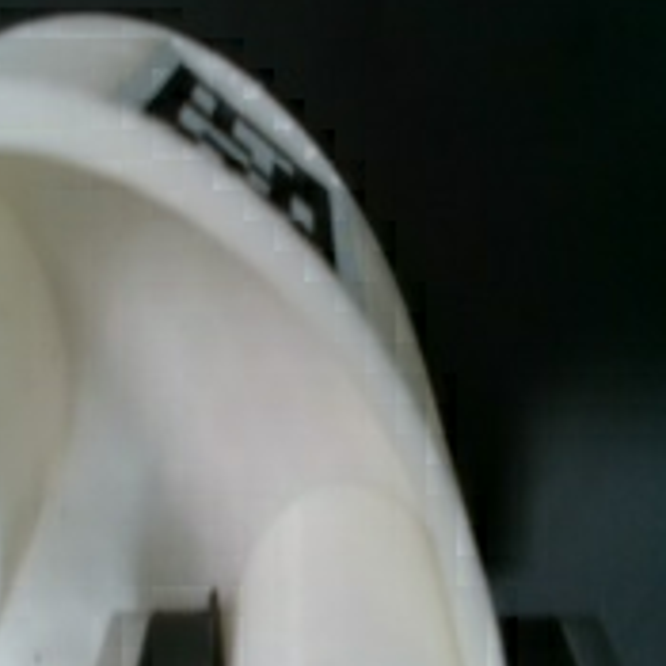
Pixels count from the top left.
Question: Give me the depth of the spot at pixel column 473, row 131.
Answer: 8.6cm

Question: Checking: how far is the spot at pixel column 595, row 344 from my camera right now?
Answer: 9.3cm

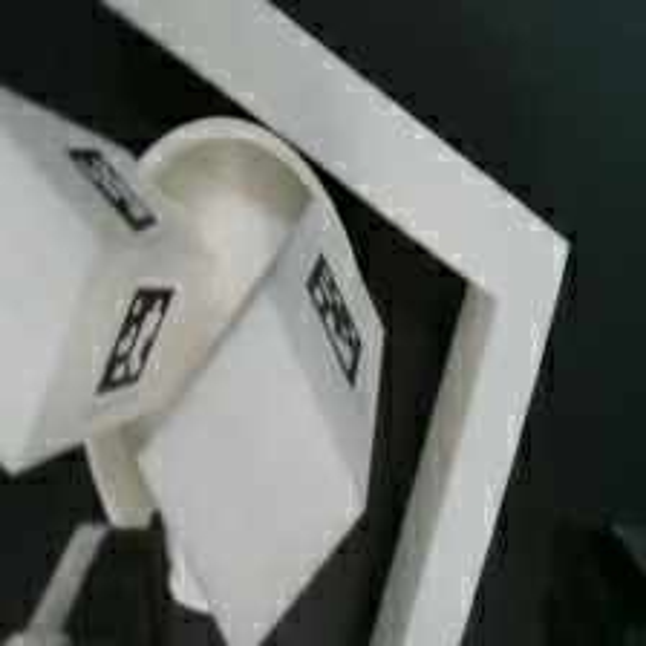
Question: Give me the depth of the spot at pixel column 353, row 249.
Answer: 18.8cm

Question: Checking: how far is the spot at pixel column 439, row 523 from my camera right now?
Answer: 16.9cm

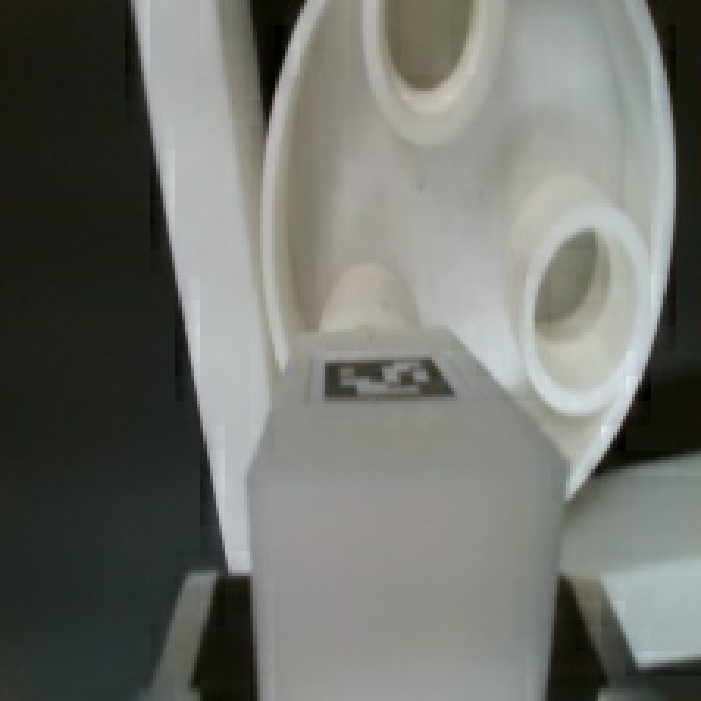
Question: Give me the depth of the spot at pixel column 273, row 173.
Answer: 13.2cm

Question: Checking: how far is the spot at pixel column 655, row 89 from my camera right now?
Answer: 12.6cm

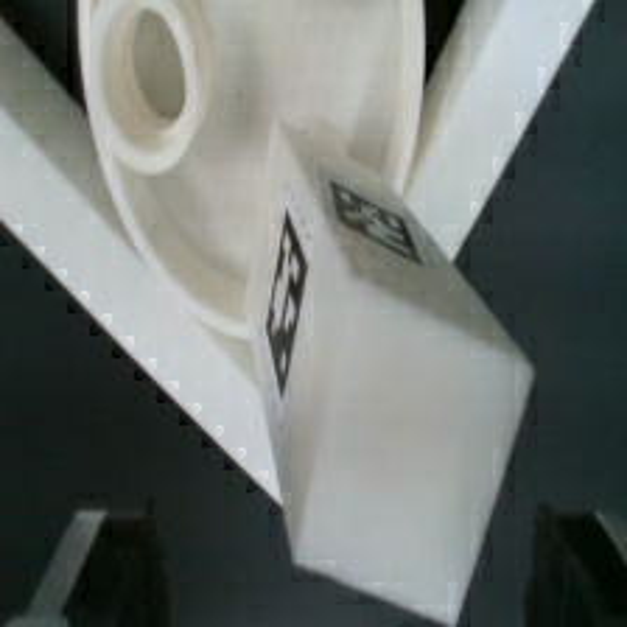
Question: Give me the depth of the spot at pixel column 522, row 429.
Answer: 20.0cm

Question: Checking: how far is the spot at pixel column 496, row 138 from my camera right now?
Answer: 13.7cm

